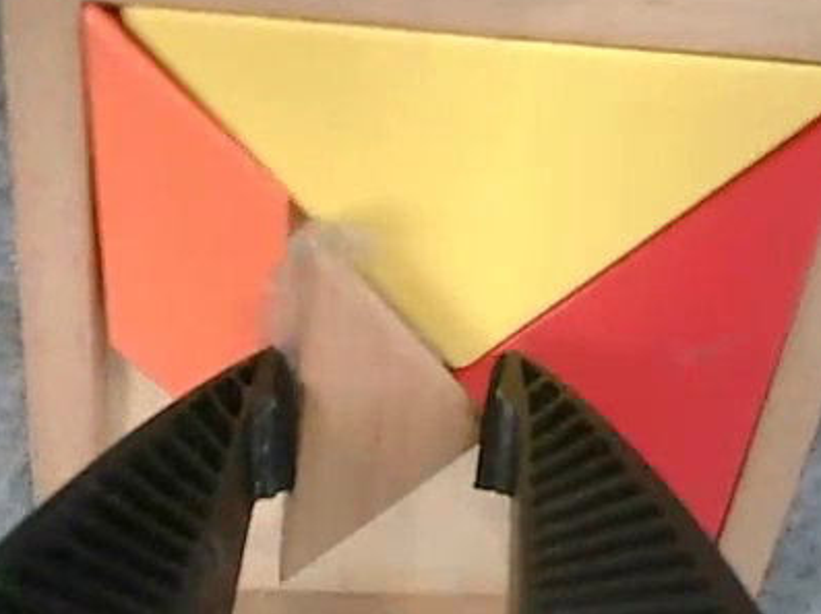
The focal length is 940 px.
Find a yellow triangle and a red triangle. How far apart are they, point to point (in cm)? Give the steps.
Yellow triangle: at (499, 166), depth: about 13.4 cm
Red triangle: at (669, 342), depth: about 14.8 cm
Gap in the image plane: about 3.9 cm
Depth gap = 14.8 - 13.4 = 1.4 cm
Straight-line distance = sqrt(gap in the image plane^2 + depth gap^2) = sqrt(3.9^2 + 1.4^2) = 4.1 cm
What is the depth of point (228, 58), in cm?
12.6
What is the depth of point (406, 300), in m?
0.141
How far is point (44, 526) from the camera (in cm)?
9.3
